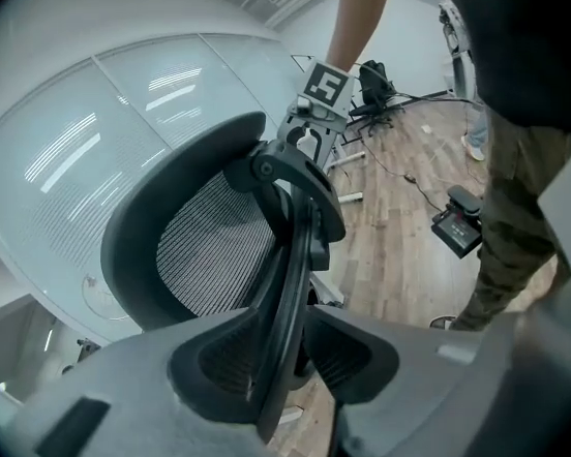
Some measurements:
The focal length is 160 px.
Out of the spot at [316, 126] and the spot at [365, 232], which one is the farther away?
Answer: The spot at [365, 232]
How far is the spot at [250, 104] from me, looking through this camera in millimetres?
Answer: 1226 mm
How far is the spot at [316, 126] from the spot at [365, 232] in millimetres?
Answer: 1096 mm
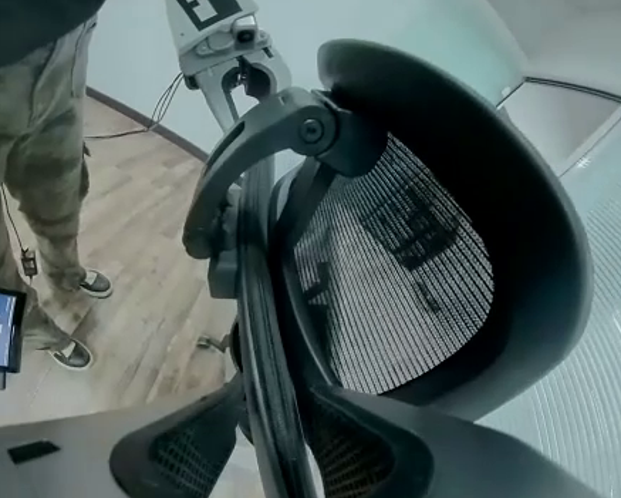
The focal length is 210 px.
Out of the spot at [181, 124] and the spot at [90, 263], which one is the farther away?
Answer: The spot at [181, 124]
How far is the spot at [286, 84] from me, looking through this camera in millimetres?
Answer: 229 mm
How far is the spot at [179, 165] from the spot at [118, 300] in millimetres?
Answer: 1243 mm
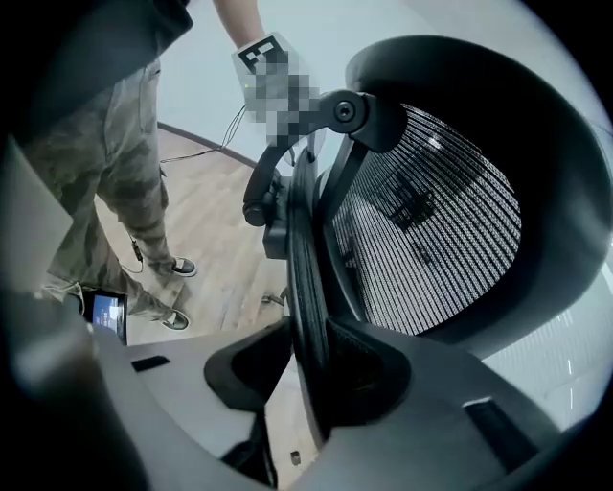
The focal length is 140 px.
Out of the spot at [222, 198] and the spot at [234, 130], which one is the farther away?
Answer: The spot at [234, 130]
How far is the spot at [216, 266] from me, looking through this camera in millimetres?
Answer: 861 mm
How far is the spot at [201, 209] from the spot at [233, 150] in millimetres?
Answer: 1062 mm
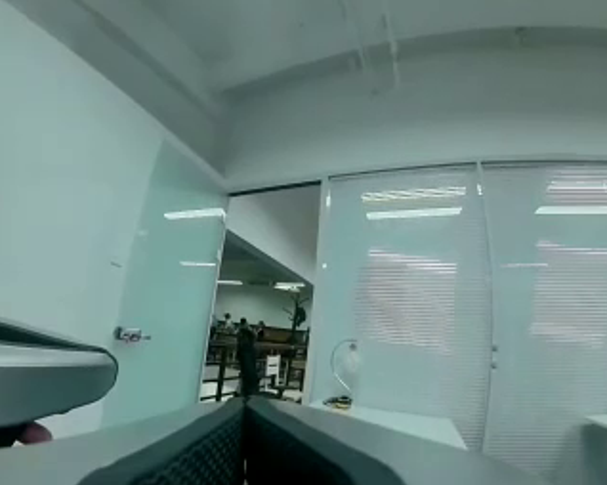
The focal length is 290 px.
Out of the spot at [231, 151] and the spot at [325, 189], which one is the farther away?
Answer: The spot at [231, 151]
How far is the spot at [506, 283] from me, looking through this camera in millimetres?
Answer: 1554 mm
How far is the spot at [418, 104] from the spot at [506, 283] in millimetres?
Answer: 1417 mm
